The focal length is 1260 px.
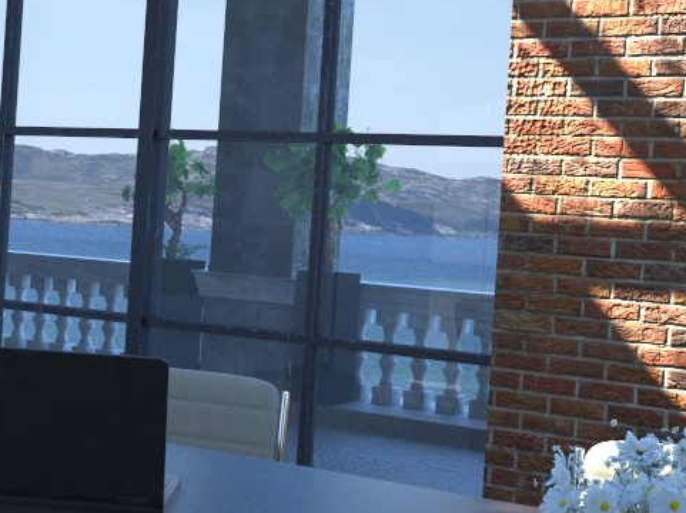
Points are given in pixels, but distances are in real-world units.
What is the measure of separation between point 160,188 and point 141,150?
0.19 meters

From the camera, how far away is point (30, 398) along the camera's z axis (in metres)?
2.15

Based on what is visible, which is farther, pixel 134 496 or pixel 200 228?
pixel 200 228

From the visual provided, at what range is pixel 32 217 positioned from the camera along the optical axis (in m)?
5.90

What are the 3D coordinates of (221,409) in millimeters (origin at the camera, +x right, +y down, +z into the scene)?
(-318, 401, 3309)

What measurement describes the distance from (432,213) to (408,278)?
0.28m

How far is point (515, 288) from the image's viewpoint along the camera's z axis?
4343 mm

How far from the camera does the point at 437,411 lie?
4986 millimetres

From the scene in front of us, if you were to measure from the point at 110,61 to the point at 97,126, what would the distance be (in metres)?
0.30

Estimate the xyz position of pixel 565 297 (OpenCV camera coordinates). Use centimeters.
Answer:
(73, 13, 427)

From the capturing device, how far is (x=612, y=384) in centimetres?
420

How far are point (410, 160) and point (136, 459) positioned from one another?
3.03m

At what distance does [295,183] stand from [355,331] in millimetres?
668

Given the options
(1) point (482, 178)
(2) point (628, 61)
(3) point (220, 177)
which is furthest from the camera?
(3) point (220, 177)

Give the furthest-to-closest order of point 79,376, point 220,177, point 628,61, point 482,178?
point 220,177, point 482,178, point 628,61, point 79,376

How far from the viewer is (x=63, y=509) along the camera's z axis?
219 centimetres

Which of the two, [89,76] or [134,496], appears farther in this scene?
[89,76]

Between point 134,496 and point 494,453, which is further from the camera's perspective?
point 494,453

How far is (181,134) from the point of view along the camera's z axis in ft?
18.0

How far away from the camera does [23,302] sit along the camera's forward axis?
5.87 m

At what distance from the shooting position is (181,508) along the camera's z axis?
7.46ft

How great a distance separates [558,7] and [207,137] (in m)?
1.76

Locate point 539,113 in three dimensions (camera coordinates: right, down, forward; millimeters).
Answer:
(658, -484, 4310)
